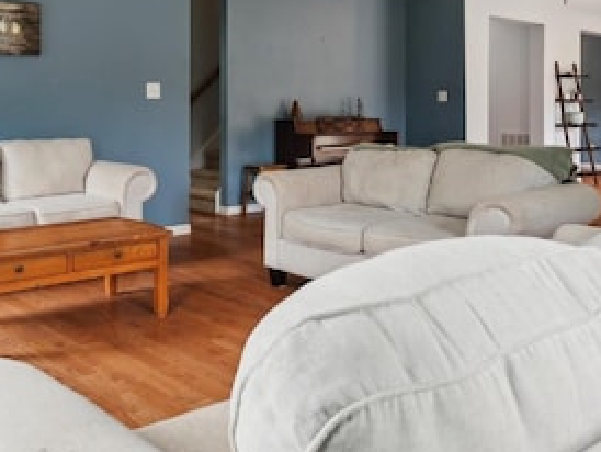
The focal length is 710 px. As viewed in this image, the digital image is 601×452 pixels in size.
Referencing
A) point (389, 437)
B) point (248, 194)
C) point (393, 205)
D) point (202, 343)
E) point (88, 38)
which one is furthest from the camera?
point (248, 194)

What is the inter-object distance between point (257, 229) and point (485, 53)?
3.94m

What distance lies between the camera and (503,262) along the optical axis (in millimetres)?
842

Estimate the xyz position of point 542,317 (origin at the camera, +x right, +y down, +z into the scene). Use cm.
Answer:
(26, 9, 80)

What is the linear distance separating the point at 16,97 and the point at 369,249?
2884 millimetres

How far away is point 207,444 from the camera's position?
1.16m

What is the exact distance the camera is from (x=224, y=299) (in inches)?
157

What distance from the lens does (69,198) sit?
4.49 metres

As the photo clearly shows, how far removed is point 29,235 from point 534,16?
761cm

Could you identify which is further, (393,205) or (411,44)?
(411,44)

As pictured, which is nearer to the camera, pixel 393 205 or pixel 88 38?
pixel 393 205

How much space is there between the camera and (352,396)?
2.06 feet

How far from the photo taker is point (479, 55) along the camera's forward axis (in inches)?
324

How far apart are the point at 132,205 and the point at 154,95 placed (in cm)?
152

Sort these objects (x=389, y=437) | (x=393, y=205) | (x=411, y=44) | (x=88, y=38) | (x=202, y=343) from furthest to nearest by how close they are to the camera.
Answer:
(x=411, y=44) > (x=88, y=38) > (x=393, y=205) > (x=202, y=343) > (x=389, y=437)

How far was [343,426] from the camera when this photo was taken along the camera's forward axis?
2.03ft

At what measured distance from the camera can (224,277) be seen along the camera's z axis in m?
4.48

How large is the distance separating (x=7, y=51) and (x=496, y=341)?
4833mm

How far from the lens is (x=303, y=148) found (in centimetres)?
705

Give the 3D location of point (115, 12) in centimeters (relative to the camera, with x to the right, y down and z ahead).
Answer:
(-146, -168, 535)

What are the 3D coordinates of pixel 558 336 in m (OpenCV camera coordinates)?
(0.27, 0.11, 0.80)

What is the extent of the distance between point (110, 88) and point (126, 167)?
3.85ft

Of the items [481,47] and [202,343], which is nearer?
[202,343]
